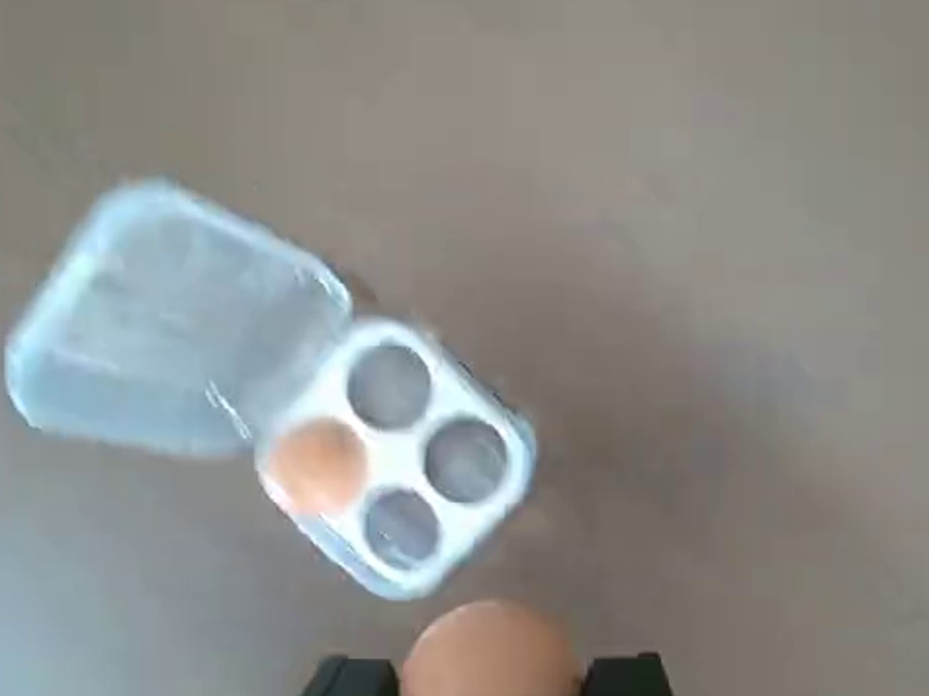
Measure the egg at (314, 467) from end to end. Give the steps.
True size ≈ 4.4 cm
Edge pixels: (261, 467), (366, 467)
Apparent size = 366 - 261 = 105 px
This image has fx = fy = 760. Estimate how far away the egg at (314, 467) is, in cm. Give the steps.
Distance = focal length · true size / apparent size = 760 · 4.4 / 105 = 31.8 cm
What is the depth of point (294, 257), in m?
0.298
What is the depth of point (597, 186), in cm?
32.9
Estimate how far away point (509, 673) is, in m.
0.129
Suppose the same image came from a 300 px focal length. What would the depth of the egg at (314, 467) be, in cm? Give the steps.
Distance = focal length · true size / apparent size = 300 · 4.4 / 105 = 12.6 cm
